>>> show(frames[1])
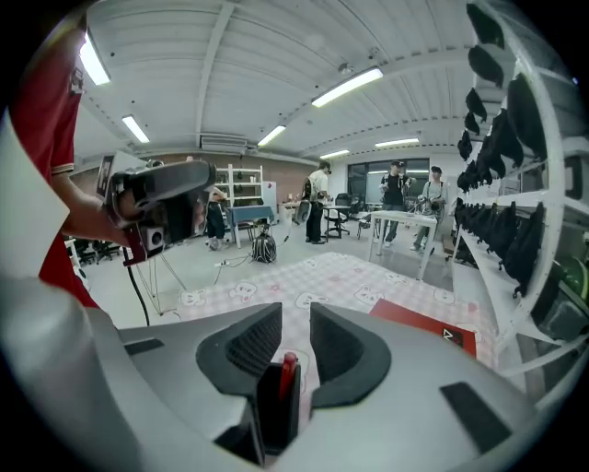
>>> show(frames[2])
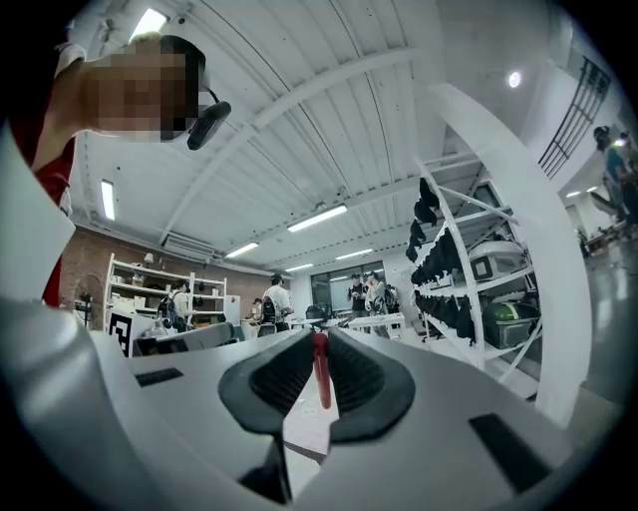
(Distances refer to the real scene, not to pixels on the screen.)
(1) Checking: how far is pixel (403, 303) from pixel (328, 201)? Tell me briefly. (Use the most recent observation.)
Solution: I'd say 4.34 meters.
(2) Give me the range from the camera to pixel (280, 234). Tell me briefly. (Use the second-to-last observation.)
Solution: 3.87 meters.
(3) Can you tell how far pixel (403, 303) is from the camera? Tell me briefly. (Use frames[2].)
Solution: Roughly 4.78 meters.
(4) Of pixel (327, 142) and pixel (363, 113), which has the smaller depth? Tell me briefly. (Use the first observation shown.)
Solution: Going with pixel (363, 113).
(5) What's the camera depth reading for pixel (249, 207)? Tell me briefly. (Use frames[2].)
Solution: I'd estimate 2.71 meters.
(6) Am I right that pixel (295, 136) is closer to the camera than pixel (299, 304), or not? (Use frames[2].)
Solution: yes
